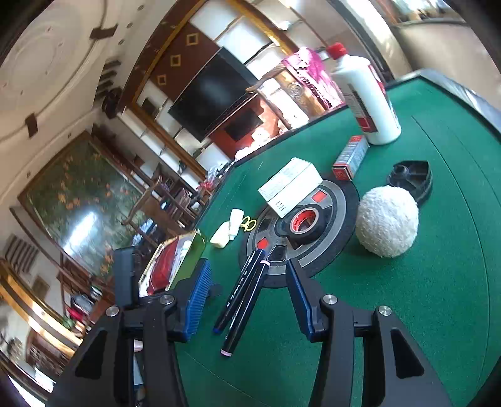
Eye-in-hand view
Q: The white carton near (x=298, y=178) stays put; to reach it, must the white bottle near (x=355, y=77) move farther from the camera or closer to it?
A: farther
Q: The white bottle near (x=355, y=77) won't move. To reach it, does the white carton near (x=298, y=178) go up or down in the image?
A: up
